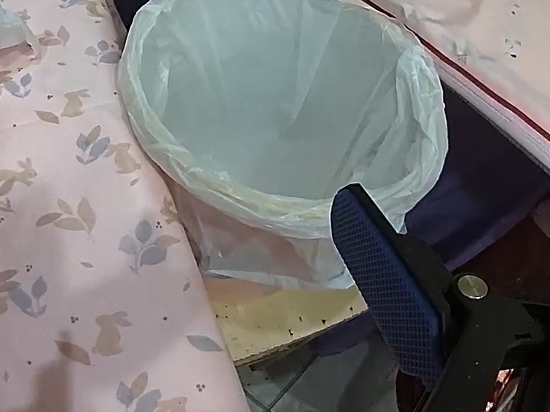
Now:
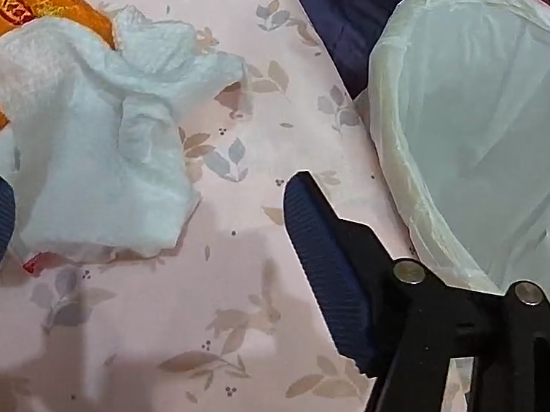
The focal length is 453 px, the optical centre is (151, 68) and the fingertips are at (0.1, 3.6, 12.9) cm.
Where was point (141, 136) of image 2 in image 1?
out of view
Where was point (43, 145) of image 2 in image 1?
out of view
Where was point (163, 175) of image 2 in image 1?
out of view
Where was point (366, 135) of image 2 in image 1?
[116, 68]
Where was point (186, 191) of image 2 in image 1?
out of view
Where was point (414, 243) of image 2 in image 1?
[136, 135]
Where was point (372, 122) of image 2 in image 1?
[121, 60]
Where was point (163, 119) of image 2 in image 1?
out of view
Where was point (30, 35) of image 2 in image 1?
out of view
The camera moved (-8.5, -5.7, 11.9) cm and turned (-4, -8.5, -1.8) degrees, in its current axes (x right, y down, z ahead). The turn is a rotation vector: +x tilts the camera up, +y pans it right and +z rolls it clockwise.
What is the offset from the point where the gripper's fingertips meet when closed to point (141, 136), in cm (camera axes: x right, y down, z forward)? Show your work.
In image 1: out of view, so can't triangulate
Depth ≈ 17.9 cm
Right of the camera = (x - centre x) · depth / focal length = (141 - 151) · 17.9 / 453 = -0.4 cm
Down from the camera = (y - centre y) · depth / focal length = (136 - 68) · 17.9 / 453 = 2.7 cm
From the fingertips = (right, down, depth) - fingertips = (-0.4, 2.7, 17.9) - (0.1, 3.6, 12.9) = (-0.5, -0.9, 5.0) cm
Is that point where the fingertips would close? no
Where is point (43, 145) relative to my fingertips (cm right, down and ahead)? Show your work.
In image 1: out of view, so can't triangulate
Depth ≈ 17.2 cm
Right of the camera = (x - centre x) · depth / focal length = (43 - 151) · 17.2 / 453 = -4.1 cm
Down from the camera = (y - centre y) · depth / focal length = (145 - 68) · 17.2 / 453 = 2.9 cm
From the fingertips = (right, down, depth) - fingertips = (-4.1, 2.9, 17.2) - (0.1, 3.6, 12.9) = (-4.2, -0.7, 4.3) cm
Is that point where the fingertips would close? no
